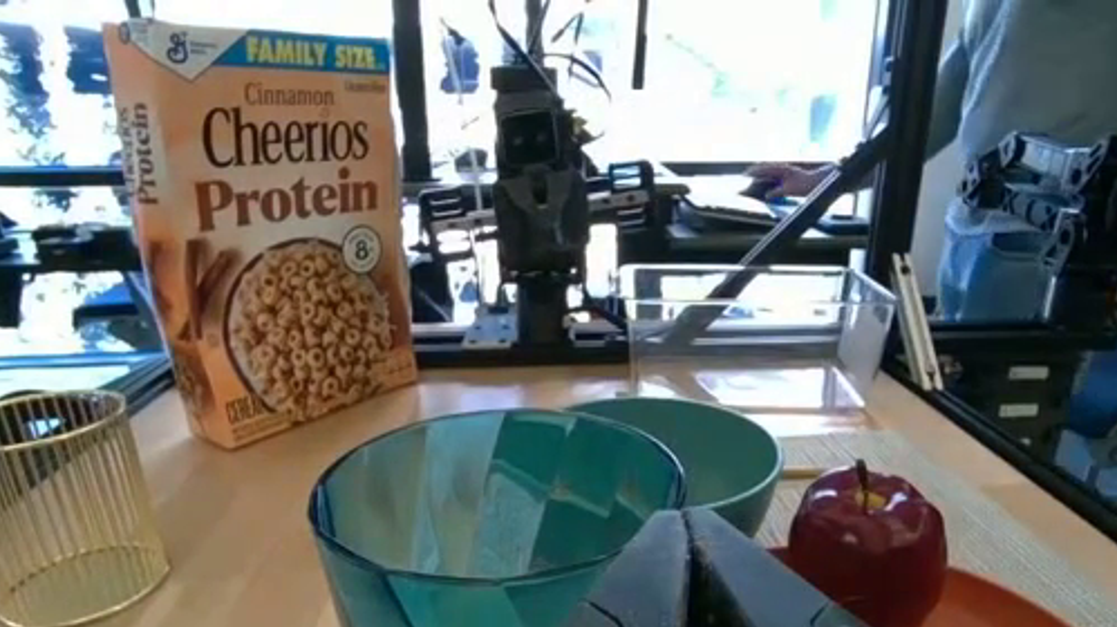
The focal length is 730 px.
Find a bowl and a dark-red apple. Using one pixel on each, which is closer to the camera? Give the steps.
Bowl: at (482, 507), depth ≈ 21.1 cm
Dark-red apple: at (865, 534), depth ≈ 30.2 cm
Compare the depths: 21.1 < 30.2
Closer: bowl
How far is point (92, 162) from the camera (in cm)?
299.9
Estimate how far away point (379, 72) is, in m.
0.55
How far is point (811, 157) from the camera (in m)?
3.60
